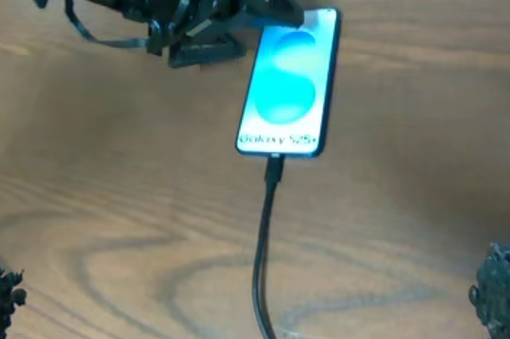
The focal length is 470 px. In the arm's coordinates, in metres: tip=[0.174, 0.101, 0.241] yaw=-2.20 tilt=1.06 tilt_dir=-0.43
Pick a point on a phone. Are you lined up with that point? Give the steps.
Phone: pixel (287, 102)
Spot straight below the gripper: below the image
Offset right in the image ≈ -0.028 m
Offset up in the image ≈ 0.224 m
Image right, in the arm's axes = (cos(yaw), sin(yaw)) = (cos(-2.20), sin(-2.20)) = (-0.589, -0.808)
Image up, in the arm's axes = (-sin(yaw), cos(yaw)) = (0.808, -0.589)
Move = offset right · image right + offset up · image up = -0.028 · (-0.589, -0.808) + 0.224 · (0.808, -0.589) = (0.197, -0.109) m
Target = tip + move = (0.174, 0.101) + (0.197, -0.109) = (0.371, -0.008) m
Length of the move = √(0.197² + (-0.109)²) = 0.225 m
Lined up (within 0.02 m)? 0.225 ≥ 0.02, so no
